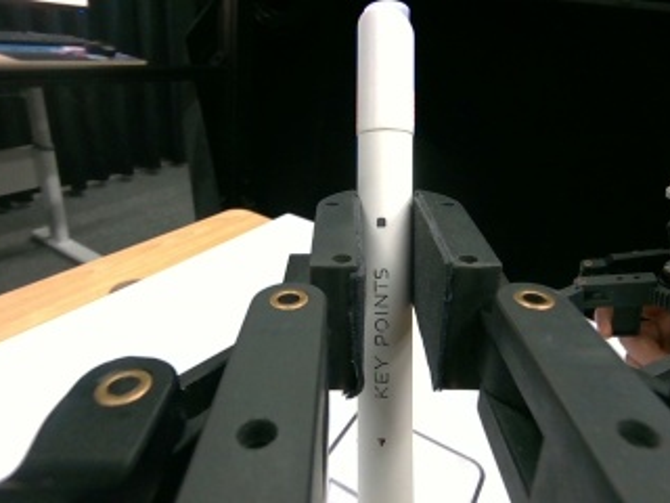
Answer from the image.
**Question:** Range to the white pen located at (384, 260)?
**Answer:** around 96 mm

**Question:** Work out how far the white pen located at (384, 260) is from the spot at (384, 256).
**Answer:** around 1 mm

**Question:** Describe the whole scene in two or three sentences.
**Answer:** A black two-fingered gripper holds a white marker upright in the middle of the view, above a white surface with a wooden edge to the left. Another dark mechanical device is partly visible at the right, next to what looks like part of a hand. The background is mostly dark, with a desk and its pale leg at the upper left.

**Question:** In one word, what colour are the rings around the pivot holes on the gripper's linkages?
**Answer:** Gold

